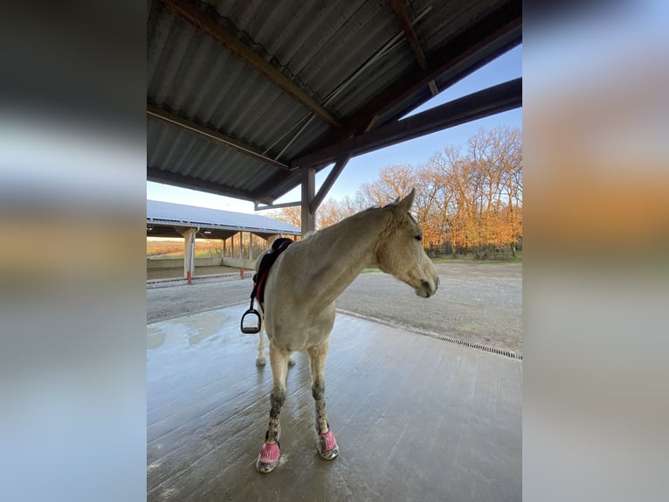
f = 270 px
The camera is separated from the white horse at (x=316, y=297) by 172cm.
